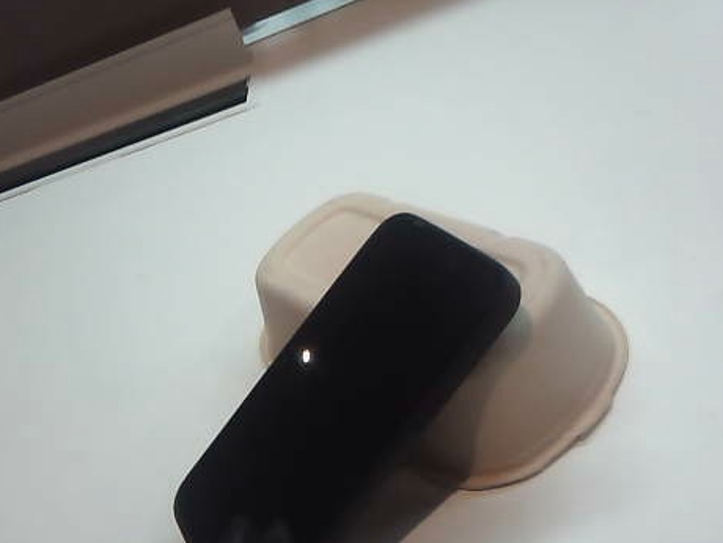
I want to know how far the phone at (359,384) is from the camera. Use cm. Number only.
27.3
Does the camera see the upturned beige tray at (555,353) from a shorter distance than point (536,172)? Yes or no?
Yes.
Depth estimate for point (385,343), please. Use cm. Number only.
27.5
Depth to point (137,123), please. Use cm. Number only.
70.1
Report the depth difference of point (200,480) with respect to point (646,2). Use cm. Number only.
-25.0
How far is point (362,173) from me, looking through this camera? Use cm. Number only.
49.7
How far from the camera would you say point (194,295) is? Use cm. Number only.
45.5
